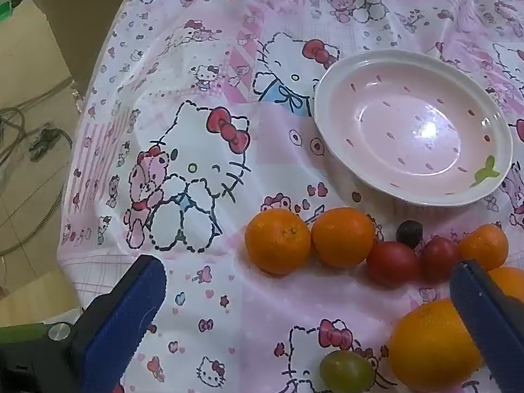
Operator: Against the large orange seen at 342,233, is the big orange seen at 434,353 positioned right or left in this shot?
Robot: right
Operator: In terms of width, is the large orange seen at 342,233 smaller than 2 centimeters?
Robot: no
Operator: which way would the pink bowl seen at 415,129 have to go, left or right, to be in the middle of the frame horizontally?
Robot: left
Operator: Judging by depth from the camera, is the pink bowl seen at 415,129 farther or closer than the big orange seen at 434,353?
Robot: farther
Operator: Image-space vertical direction of the large orange seen at 342,233 relative to the big orange seen at 434,353: up or down?
Robot: up
Operator: Compared to the big orange seen at 434,353, which way vertically is the pink bowl seen at 415,129 in the image, down or up?
Robot: up
Operator: The pink bowl seen at 415,129 stays put; to reach it, must the large orange seen at 342,233 move farther from the camera or closer to it?
Robot: farther
